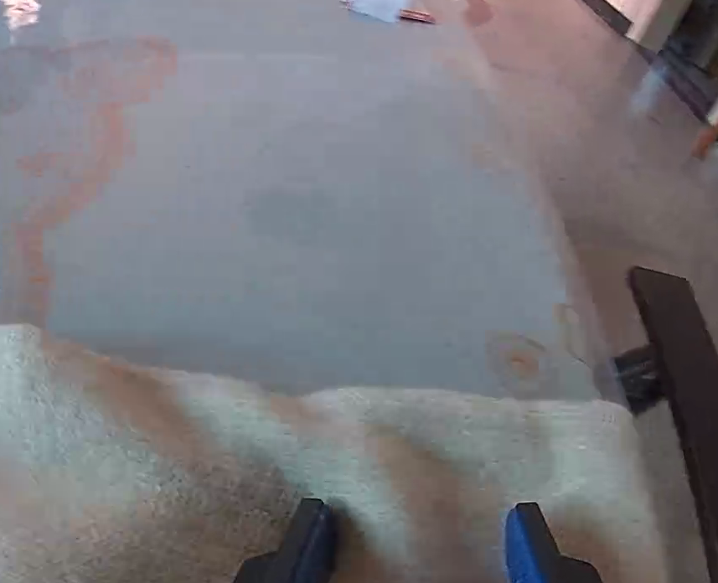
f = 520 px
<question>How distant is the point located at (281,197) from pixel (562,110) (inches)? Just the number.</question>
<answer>98.1</answer>
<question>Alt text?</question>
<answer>A gripper reaches over a stained, pale towel on a grey-blue surface with reddish-brown marks.</answer>
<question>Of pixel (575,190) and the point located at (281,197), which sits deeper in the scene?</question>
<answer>pixel (575,190)</answer>
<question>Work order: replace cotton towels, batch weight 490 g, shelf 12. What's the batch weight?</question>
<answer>The batch weight is 490 g.</answer>
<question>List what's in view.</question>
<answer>Gripper fingers, stained towel-like cloth, grey-blue stained surface, dark bar, floor</answer>
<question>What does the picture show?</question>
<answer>It shows two dark gripper fingers with blue inner sides above a brown-stained, pale cloth lying on a grey-blue surface, with a dark bar and floor to the right.</answer>
